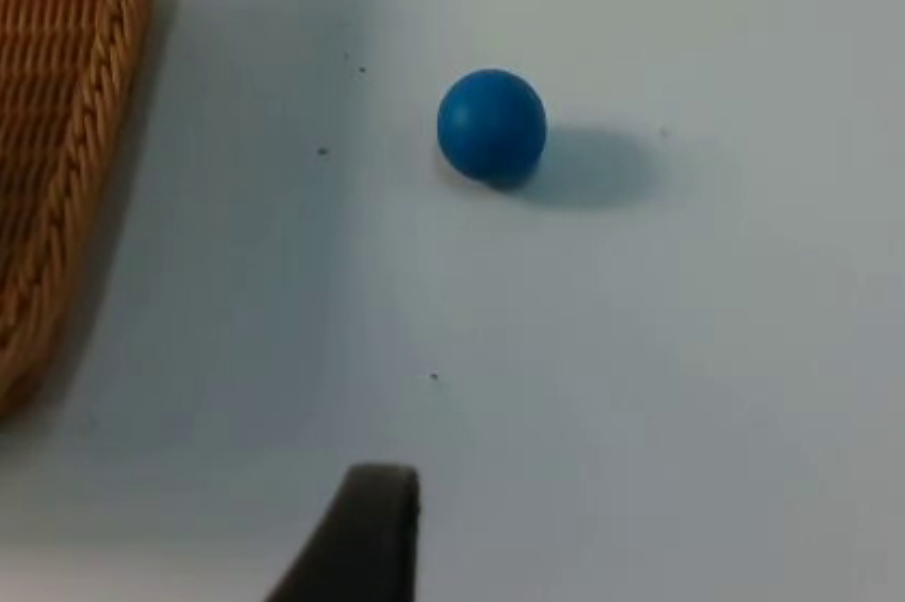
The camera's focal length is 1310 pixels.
Operator: What's the actual width across the ball?
Robot: 1.5 inches
